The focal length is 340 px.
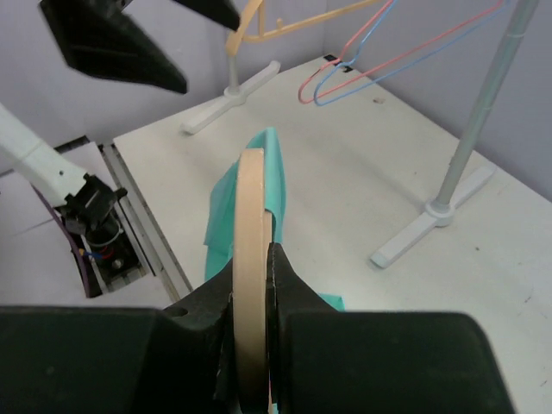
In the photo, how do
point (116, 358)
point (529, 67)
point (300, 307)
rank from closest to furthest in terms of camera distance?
point (116, 358) < point (300, 307) < point (529, 67)

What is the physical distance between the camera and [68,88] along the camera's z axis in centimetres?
74.1

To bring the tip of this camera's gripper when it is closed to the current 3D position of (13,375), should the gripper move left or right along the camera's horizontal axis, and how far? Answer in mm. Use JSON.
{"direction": "left", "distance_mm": 18}

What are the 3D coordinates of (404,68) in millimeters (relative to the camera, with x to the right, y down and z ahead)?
(325, -365, 853)

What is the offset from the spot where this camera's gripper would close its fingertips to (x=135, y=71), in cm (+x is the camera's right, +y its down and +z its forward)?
(-9.8, -12.1, 9.9)

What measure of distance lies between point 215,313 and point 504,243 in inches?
28.37

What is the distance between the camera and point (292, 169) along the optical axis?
765 mm

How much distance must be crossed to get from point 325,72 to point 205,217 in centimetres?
59.5

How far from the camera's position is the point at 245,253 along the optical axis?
8.0 cm

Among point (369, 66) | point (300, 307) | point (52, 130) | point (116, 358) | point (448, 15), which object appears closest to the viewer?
point (116, 358)

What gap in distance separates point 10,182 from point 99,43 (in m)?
0.714

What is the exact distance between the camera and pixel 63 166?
522 millimetres

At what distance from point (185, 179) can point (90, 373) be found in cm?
75.2

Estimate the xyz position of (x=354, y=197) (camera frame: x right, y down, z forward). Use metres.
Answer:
(0.164, -0.032, 0.715)

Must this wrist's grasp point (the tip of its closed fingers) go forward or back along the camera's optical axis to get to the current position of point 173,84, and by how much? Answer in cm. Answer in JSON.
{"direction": "forward", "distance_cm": 10.2}

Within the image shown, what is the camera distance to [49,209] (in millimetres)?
609

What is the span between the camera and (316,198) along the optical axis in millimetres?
714

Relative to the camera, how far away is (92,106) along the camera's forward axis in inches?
31.43

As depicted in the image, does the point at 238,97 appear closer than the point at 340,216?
No

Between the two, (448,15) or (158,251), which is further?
(448,15)

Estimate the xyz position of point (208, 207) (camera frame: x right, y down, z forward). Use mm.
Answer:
(-142, -10, 707)

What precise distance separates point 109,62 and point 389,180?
2.030ft

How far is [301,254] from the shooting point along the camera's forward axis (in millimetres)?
636

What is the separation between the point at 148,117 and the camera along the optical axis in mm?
899

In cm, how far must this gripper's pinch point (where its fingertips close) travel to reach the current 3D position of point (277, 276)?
4.6

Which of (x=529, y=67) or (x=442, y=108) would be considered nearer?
(x=529, y=67)

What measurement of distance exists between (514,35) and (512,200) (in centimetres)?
40.8
